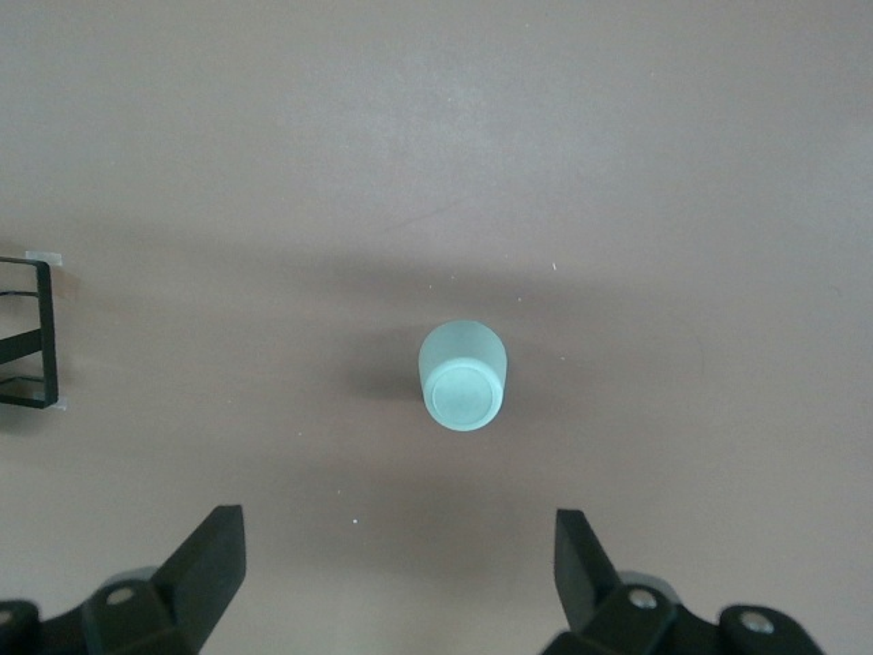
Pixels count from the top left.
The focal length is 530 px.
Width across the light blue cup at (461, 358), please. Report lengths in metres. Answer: Best guess: 0.063 metres.
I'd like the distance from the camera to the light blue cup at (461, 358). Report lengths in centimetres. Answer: Maybe 38.1 centimetres.
